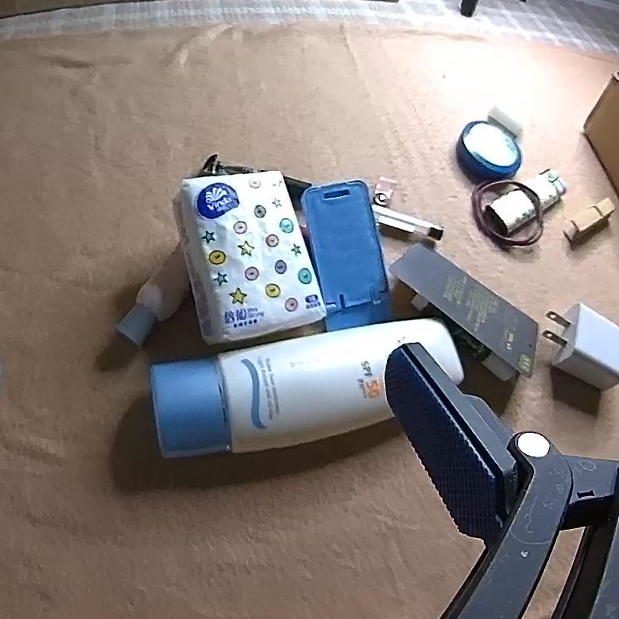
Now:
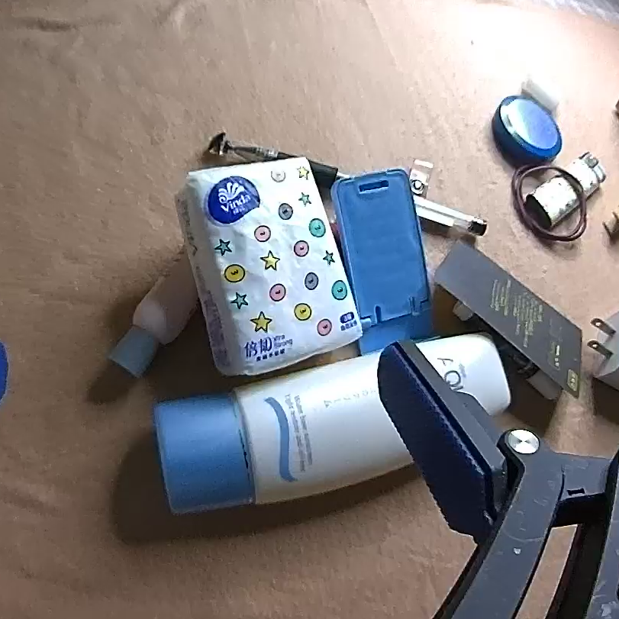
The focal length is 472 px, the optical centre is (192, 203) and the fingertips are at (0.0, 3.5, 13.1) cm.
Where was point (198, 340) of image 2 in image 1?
[189, 315]
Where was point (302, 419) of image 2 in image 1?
[271, 376]
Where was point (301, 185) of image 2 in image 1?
[274, 191]
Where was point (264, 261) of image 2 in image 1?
[241, 248]
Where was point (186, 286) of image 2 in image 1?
[180, 273]
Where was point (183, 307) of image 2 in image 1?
[178, 290]
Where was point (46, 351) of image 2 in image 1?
[62, 326]
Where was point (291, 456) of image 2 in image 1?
[261, 407]
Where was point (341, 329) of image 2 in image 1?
[306, 307]
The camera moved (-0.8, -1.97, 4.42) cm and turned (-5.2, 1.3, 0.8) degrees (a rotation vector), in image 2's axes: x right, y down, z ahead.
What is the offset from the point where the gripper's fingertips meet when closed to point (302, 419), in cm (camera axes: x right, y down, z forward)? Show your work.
Same point in image 1: (271, 376)
Lens distortion: too large to triangulate
Depth by eye: about 14.5 cm
Right of the camera: about 3.7 cm
Down from the camera: about 7.3 cm
Offset = (right, down, depth) - fingertips = (3.7, 7.3, 14.5) - (0.0, 3.5, 13.1) = (3.7, 3.8, 1.4) cm
Between the fingers? no
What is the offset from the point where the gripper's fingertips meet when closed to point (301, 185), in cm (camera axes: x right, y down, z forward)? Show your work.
Same point in image 1: (274, 191)
Lens distortion: small
Corrected for the turn = (274, 191) rotated by (5.2, -1.3, -0.8) degrees = (263, 147)
Parallax in x = 263 - 301 = -38 px
Pixels from centre = 263 - 192 = 71 px
Depth = (focal length * move right - pixels from centre * move ahead) / parallax = (472 * (-0.8) - 71 * 4.42) / (-38) = (-377.6 - 313.82) / (-38) = -691.42 / (-38) = 18.2 cm
Right of the camera = (x - centre x) * depth / focal length = (301 - 192) * 18.2 / 472 = 4.2 cm
Down from the camera = (y - centre y) * depth / focal length = (185 - 203) * 18.2 / 472 = -0.7 cm
Offset = (right, down, depth) - fingertips = (4.2, -0.7, 18.2) - (0.0, 3.5, 13.1) = (4.2, -4.2, 5.1) cm
Between the fingers? no
